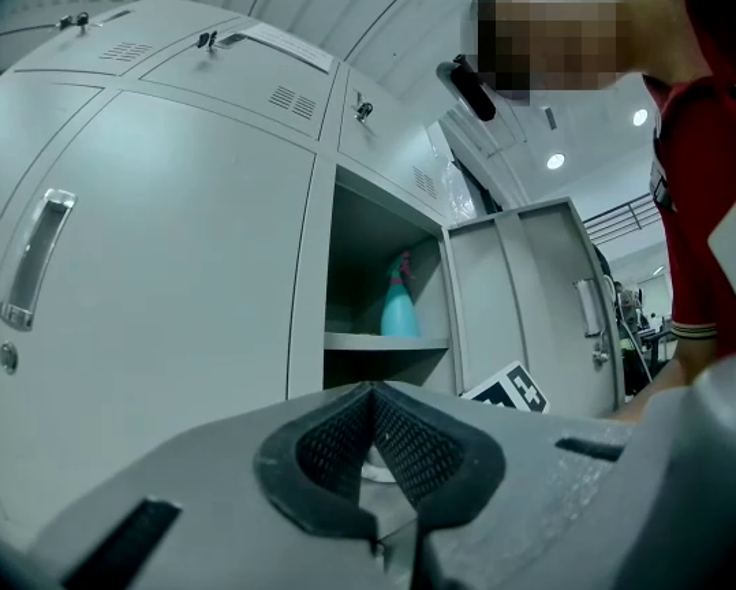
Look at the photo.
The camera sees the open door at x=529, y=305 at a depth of 279 mm.
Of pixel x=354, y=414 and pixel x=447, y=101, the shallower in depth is pixel x=354, y=414.
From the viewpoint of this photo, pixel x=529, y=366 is 260 mm away.
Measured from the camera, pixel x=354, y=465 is 81 mm away.
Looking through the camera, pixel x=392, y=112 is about 421 mm away.
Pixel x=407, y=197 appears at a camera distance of 331 mm.
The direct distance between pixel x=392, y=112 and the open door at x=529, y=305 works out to 545 mm.
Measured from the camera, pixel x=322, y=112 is 256 mm away.
